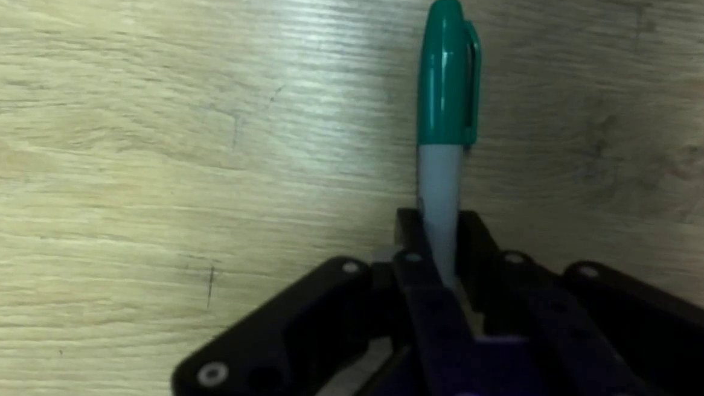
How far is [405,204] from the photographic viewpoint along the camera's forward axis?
0.177m

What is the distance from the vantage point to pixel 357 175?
177 millimetres

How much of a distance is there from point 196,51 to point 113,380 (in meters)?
0.140

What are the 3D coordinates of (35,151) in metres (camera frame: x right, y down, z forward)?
(-0.128, -0.019, 0.179)

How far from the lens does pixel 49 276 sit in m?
0.182

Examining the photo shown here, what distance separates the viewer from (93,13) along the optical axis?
0.575 feet

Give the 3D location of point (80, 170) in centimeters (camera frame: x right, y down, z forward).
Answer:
(-11.0, -1.1, 17.9)

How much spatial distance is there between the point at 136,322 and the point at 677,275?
0.219 m

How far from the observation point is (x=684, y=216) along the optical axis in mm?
175

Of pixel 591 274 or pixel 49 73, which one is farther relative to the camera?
pixel 49 73

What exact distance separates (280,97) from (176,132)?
0.044 meters

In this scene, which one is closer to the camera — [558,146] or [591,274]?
[591,274]

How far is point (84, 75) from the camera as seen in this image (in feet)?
0.579

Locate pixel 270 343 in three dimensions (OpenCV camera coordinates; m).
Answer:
(-0.017, 0.030, 0.091)

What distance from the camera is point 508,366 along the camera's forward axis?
3.49 inches

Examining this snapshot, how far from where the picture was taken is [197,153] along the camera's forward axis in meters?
0.178

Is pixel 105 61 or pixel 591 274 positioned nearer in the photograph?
pixel 591 274

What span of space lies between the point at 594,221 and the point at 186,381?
0.526ft

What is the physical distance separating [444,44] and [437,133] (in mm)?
31

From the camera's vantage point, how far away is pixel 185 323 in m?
0.182

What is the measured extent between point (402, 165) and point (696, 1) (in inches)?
5.01
